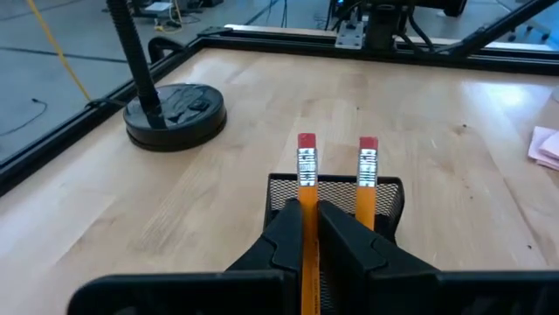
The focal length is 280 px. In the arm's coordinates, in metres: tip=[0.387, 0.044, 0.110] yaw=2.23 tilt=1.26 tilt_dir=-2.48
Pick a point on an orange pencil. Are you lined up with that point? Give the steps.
Orange pencil: pixel (307, 194)
Spot straight below the gripper: (307, 209)
Offset right in the image ≈ 0.000 m
Offset up in the image ≈ 0.004 m
Image right, in the arm's axes = (cos(yaw), sin(yaw)) = (cos(2.23), sin(2.23)) = (-0.612, 0.790)
Image up, in the arm's axes = (-sin(yaw), cos(yaw)) = (-0.790, -0.612)
Move = offset right × image right + offset up × image up = 0.000 × (-0.612, 0.790) + 0.004 × (-0.790, -0.612) = (-0.003, -0.002) m
Goal = tip + move = (0.387, 0.044) + (-0.003, -0.002) = (0.384, 0.042) m
Length of the move = √((-0.003)² + (-0.002)²) = 0.004 m
Lined up (within 0.02 m)? 0.004 < 0.02, so yes
